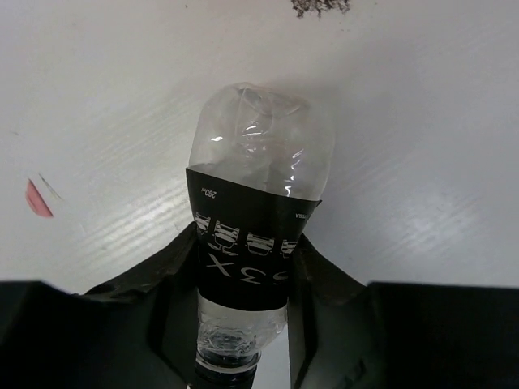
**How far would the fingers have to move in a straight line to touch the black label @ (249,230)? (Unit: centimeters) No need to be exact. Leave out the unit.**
3

